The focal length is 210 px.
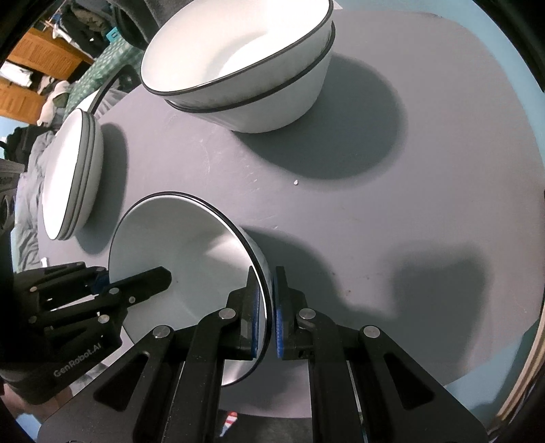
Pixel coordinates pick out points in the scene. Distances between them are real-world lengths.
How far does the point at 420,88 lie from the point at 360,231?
0.468 ft

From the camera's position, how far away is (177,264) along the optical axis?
158 millimetres

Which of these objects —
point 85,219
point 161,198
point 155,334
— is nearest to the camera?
point 155,334

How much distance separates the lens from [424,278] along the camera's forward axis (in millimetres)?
122

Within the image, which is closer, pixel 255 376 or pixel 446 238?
pixel 446 238

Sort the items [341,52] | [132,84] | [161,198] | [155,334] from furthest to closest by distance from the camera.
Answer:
[132,84] > [341,52] > [161,198] > [155,334]

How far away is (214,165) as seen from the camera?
0.17 meters

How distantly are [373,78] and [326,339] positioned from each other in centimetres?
18.9

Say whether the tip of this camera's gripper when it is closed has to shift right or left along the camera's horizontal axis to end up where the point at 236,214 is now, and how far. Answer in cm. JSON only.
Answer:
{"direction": "left", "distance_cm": 2.3}

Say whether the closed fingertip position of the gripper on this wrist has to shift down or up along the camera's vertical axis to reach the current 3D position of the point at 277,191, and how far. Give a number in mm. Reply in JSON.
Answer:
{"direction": "up", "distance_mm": 59}

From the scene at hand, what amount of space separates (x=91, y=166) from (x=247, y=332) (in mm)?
262

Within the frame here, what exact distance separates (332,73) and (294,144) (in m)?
0.08

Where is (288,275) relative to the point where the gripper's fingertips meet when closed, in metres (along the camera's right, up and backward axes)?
(0.016, -0.003, -0.023)

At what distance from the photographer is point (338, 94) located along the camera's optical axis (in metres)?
0.14

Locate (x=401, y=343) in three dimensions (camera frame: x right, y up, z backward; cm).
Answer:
(11.2, -9.9, -12.4)

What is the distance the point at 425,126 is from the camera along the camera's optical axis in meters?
0.12

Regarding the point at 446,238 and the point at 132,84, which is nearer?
the point at 446,238

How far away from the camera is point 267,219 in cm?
15.7

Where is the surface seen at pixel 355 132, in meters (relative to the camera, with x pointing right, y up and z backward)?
(0.068, 0.067, -0.138)

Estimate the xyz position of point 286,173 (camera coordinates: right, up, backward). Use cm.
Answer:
(1.6, 3.5, -15.3)

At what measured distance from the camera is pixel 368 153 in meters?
0.14

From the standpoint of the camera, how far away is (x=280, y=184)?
0.506 ft

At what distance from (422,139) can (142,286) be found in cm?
23.9

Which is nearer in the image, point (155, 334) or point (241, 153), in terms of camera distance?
point (155, 334)

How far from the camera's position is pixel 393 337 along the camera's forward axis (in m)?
0.13

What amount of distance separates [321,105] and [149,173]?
0.577ft

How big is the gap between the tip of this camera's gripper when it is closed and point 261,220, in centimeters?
4.8
